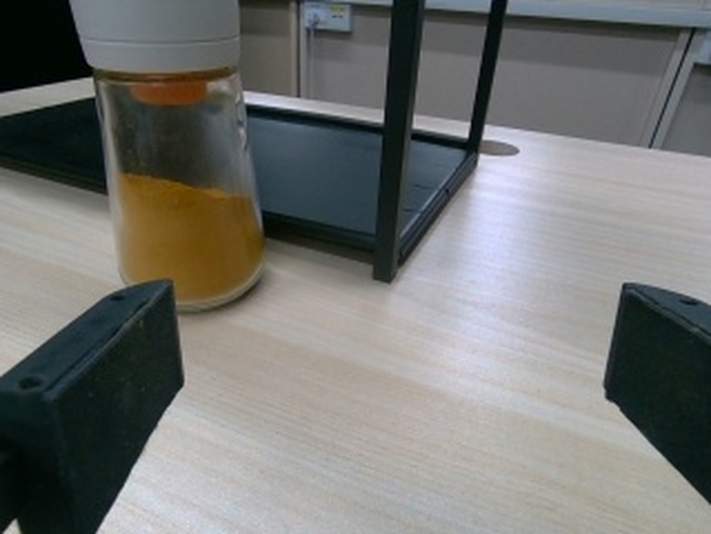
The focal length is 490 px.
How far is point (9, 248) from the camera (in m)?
0.295
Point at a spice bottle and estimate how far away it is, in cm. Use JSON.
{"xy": [158, 43], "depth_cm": 19.2}
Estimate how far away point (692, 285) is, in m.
0.298
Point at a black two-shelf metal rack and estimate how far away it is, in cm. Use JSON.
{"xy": [361, 181], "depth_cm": 37.3}
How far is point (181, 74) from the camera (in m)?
0.204
